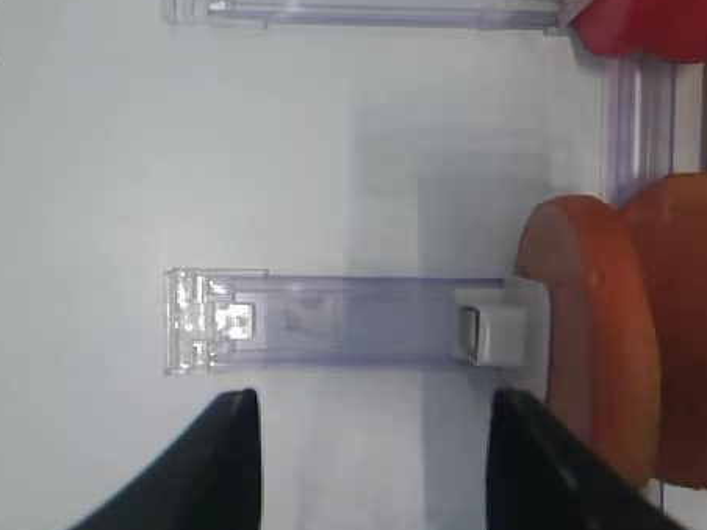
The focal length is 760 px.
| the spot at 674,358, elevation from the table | 5.9 cm. |
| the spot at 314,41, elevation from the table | 0.0 cm. |
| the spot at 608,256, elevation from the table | 9.0 cm. |
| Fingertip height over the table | 16.8 cm. |
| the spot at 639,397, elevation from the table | 10.1 cm. |
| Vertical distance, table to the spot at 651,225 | 4.5 cm. |
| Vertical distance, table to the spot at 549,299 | 6.3 cm. |
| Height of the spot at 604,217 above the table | 7.8 cm. |
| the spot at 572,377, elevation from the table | 8.3 cm. |
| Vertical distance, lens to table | 28.8 cm. |
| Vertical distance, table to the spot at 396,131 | 0.0 cm. |
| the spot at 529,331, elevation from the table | 4.9 cm. |
